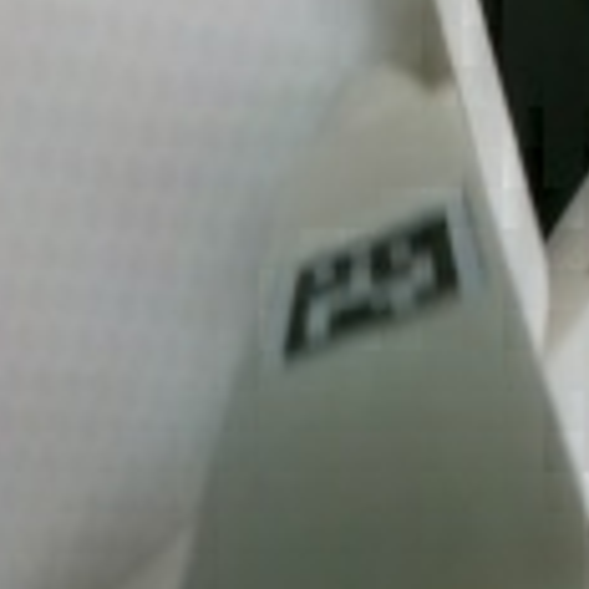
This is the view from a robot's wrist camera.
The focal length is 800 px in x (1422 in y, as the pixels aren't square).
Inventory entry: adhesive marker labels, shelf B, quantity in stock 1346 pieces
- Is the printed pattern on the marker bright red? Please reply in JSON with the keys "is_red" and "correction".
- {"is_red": false, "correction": "The printed pattern is black on a light background."}
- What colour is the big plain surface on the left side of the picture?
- It is a pale greyish white.
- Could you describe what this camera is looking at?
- It's a blurry close-up of a smooth, greyish panel that carries a small square-patterned marker, seen at a tilt. A pale, plain surface fills the left side, and a light edge runs down the right with a dark area beyond it in the upper corner.
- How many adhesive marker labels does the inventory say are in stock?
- 1346 pieces
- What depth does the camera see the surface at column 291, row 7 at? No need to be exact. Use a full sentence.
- Along the camera's viewing axis, the surface at column 291, row 7 is 17 cm out.
